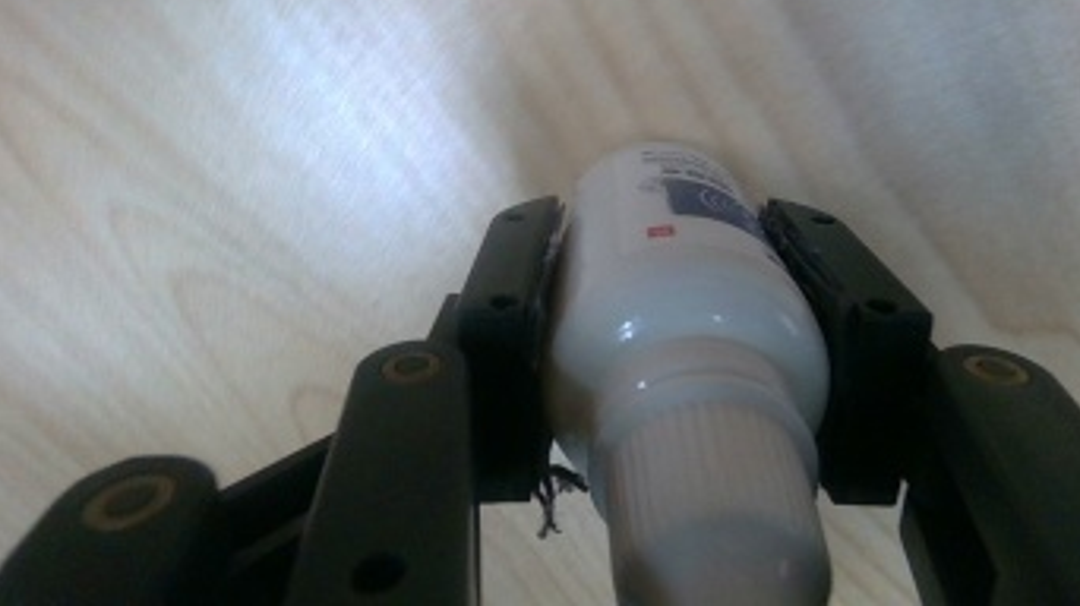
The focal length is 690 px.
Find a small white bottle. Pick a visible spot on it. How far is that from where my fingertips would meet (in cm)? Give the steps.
Where the fingertips would meet: at (646, 266), depth ≈ 11.2 cm
Small white bottle: at (690, 320), depth ≈ 7.2 cm
Forward = object depth − fingertip depth = 7.2 − 11.2 = -4.0 cm
Right of the fingertips ≈ 0.1 cm
Down from the fingertips ≈ 0.3 cm
Straight-line distance = √(forward² + right² + down²) = √((-4.0)² + 0.1² + 0.3²) = 4.0 cm
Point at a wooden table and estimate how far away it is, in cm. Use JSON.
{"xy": [238, 86], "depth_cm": 11.0}
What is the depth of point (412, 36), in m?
0.109
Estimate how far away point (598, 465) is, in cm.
6.7
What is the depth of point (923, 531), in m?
0.071
